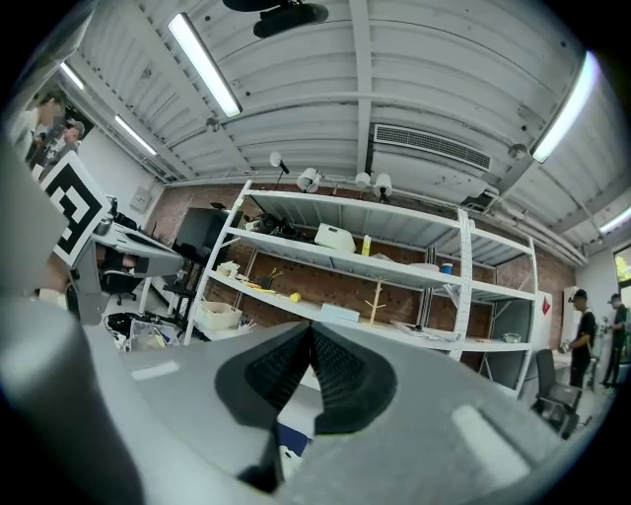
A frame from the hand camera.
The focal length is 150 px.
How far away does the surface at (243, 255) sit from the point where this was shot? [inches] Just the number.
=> 73.4
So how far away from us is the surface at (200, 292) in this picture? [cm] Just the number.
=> 108.2
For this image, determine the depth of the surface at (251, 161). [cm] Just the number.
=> 226.3
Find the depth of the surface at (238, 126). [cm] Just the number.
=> 159.6
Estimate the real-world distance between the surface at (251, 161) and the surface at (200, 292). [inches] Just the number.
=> 88.3
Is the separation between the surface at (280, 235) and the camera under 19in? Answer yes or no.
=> No
